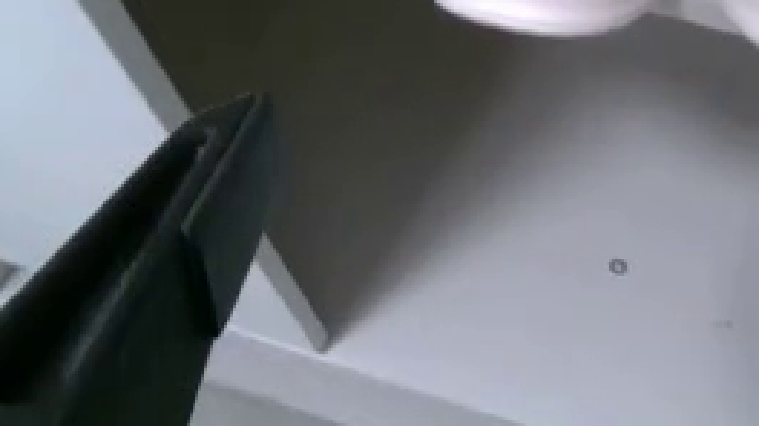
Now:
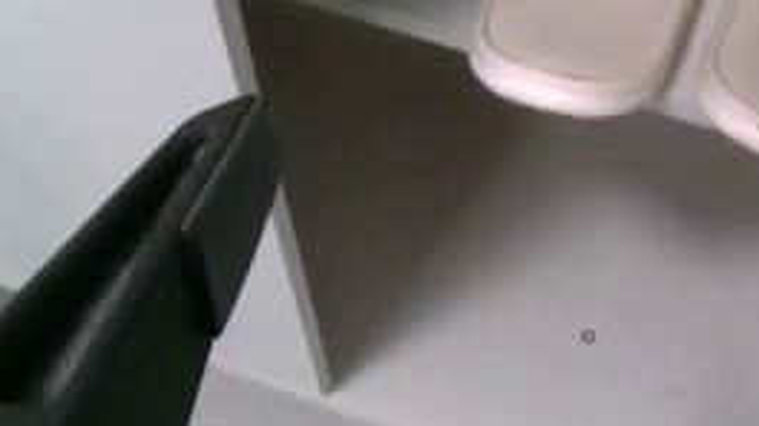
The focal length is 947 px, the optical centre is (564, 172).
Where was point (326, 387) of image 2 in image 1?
[322, 344]
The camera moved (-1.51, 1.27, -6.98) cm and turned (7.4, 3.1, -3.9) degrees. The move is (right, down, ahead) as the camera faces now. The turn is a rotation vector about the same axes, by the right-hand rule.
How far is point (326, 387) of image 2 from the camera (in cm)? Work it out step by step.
Match in image 1: (322, 344)
Lens distortion: small
Without the rotation = (322, 344) rotated by (-7.4, -3.1, 3.9) degrees = (242, 458)
Shift in x = 242 - 326 = -84 px
Pixels from centre = 242 - 564 = -322 px
Depth = (focal length * move right - pixels from centre * move ahead) / shift = (947 * (-1.51) - (-322) * (-6.98)) / (-84) = (-1429.97 - 2247.56) / (-84) = -3677.53 / (-84) = 43.8 cm
